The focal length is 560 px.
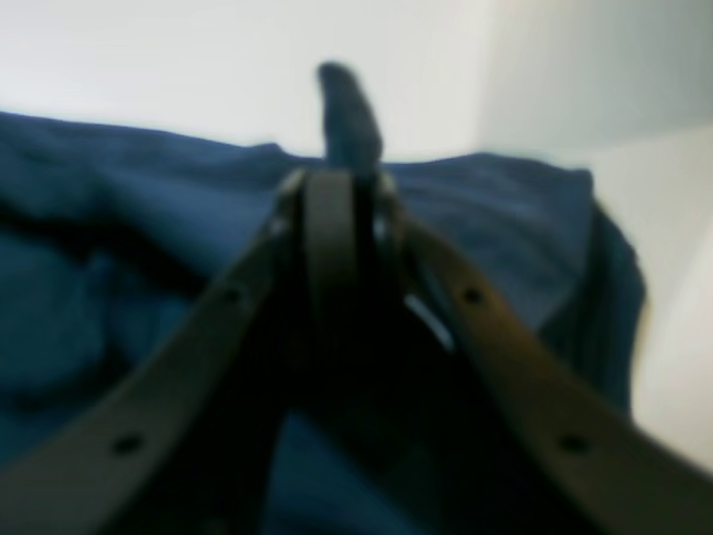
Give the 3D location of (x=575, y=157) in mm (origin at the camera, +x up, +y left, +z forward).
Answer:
(59, -117, 294)

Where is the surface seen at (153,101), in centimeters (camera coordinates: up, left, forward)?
(8.2, 10.0, 27.1)

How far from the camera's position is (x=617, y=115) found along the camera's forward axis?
309 mm

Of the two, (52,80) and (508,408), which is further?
(52,80)

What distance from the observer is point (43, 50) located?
0.895 feet

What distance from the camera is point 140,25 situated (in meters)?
0.286

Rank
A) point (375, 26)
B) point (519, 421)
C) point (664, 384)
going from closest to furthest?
point (519, 421)
point (664, 384)
point (375, 26)

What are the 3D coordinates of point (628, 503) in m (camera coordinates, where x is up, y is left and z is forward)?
(-0.021, -0.024, 0.050)

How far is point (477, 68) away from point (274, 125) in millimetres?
121

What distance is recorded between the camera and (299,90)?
0.285 meters

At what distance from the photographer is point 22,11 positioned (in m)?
0.280

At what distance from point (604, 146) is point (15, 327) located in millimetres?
290

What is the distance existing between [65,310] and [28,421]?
0.040m

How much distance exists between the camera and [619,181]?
0.961 feet

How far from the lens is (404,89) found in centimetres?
29.6

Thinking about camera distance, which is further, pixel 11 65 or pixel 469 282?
pixel 11 65

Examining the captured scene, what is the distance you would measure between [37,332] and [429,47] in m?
0.241

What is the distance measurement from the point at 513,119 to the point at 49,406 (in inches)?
9.98

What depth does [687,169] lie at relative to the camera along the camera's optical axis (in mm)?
302

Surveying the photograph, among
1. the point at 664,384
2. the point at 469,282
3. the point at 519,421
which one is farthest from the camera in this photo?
the point at 664,384

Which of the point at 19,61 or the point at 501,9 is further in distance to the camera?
the point at 501,9

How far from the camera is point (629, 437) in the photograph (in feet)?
0.190

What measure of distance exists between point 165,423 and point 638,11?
389 mm
